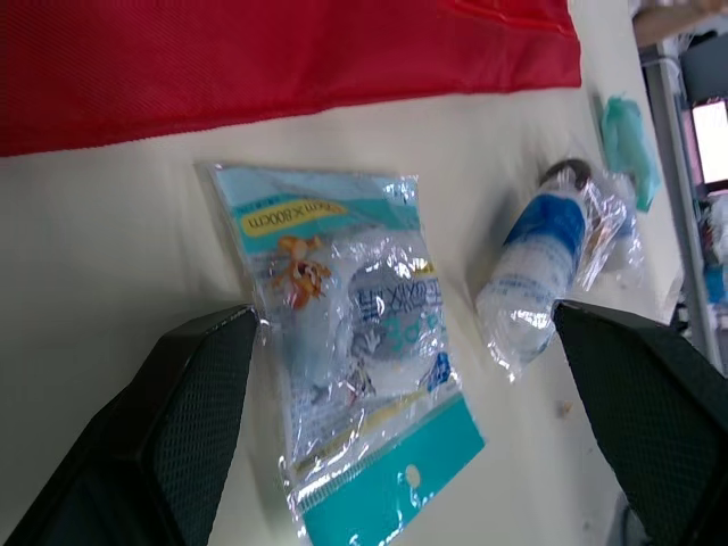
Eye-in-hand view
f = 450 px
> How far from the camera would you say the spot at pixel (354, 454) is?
11.8 cm.
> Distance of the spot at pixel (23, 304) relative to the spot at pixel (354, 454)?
8.2 cm.
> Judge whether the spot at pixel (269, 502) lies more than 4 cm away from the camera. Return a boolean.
True
